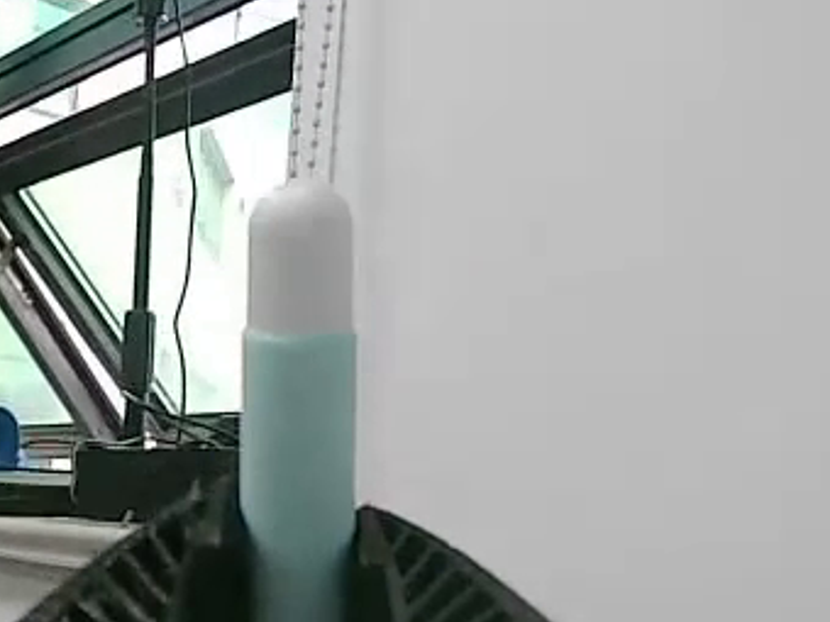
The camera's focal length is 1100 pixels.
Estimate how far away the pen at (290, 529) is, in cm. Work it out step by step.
Physical size ≈ 1.2 cm
Opposite edges: (247, 529), (355, 529)
Size in the image = 355 - 247 = 108 px
Depth = focal length * physical size / size in the image = 1100 * 1.2 / 108 = 12.2 cm
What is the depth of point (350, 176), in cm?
65.5
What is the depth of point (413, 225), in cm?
61.5
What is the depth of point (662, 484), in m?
0.500
